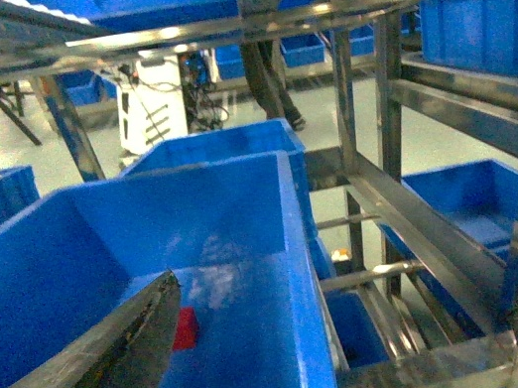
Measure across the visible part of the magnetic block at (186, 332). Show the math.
Actual span ≈ 5.1 cm
Edges: (183, 349), (192, 306)
Apparent span = √((192 − 183)² + (349 − 306)²) = 44 px
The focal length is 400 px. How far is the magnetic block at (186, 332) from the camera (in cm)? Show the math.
Distance = focal length × actual span ÷ apparent span = 400 × 5.1 ÷ 44 = 46.4 cm
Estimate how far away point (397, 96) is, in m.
0.901
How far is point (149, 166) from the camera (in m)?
0.859
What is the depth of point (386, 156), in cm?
104.1
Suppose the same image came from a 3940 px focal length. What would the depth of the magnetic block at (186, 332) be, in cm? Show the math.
Distance = focal length × actual span ÷ apparent span = 3940 × 5.1 ÷ 44 = 456.7 cm
